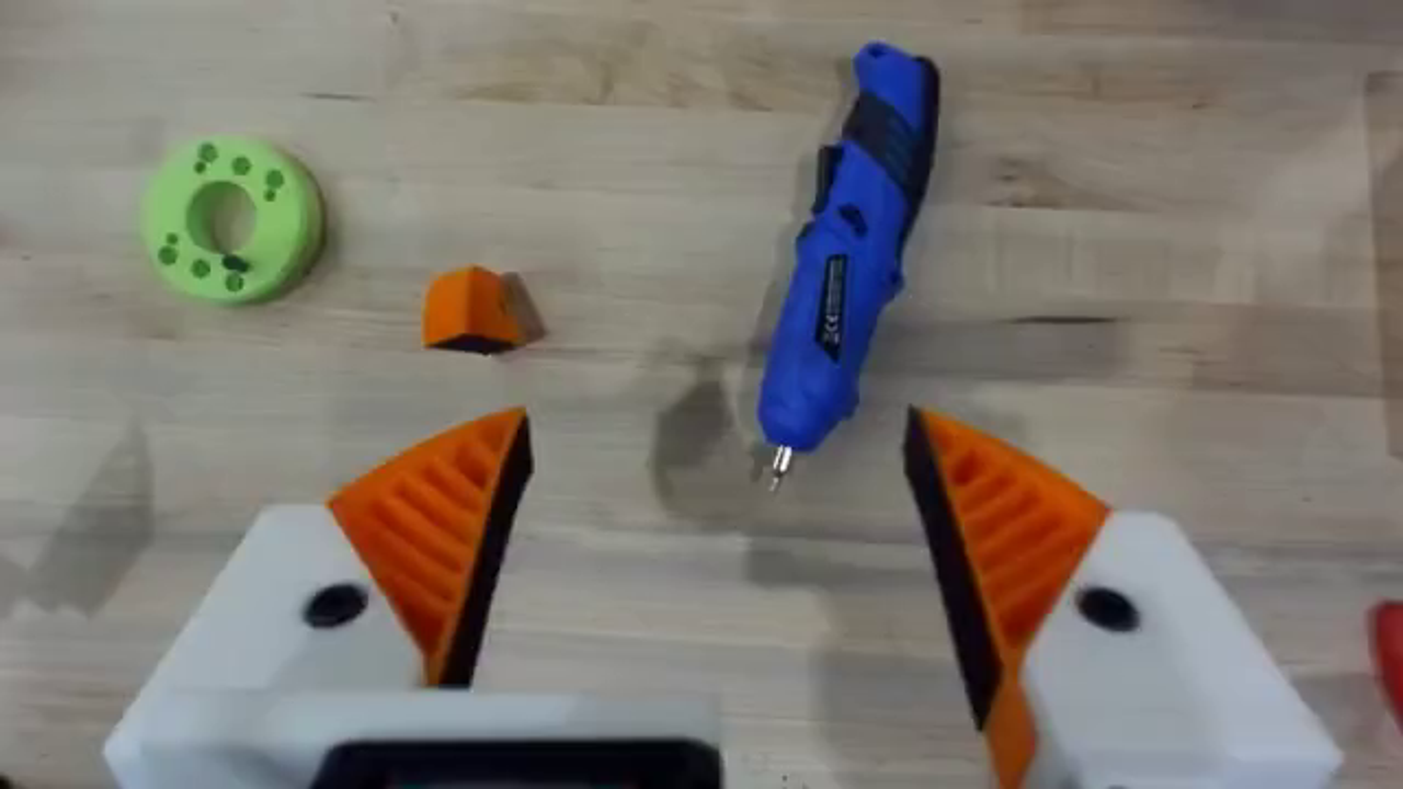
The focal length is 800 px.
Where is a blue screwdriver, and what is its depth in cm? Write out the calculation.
Pixel: (873, 167)
Edge pixels: (802, 449), (902, 52)
Size in the image = sqrt((902 - 802)^2 + (449 - 52)^2) = 409 px
Actual size: about 20.0 cm
Distance from the camera = focal length * actual size / size in the image = 800 * 20.0 / 409 = 39.1 cm
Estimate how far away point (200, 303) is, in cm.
43.8
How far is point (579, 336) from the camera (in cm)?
43.1
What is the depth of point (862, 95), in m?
0.397
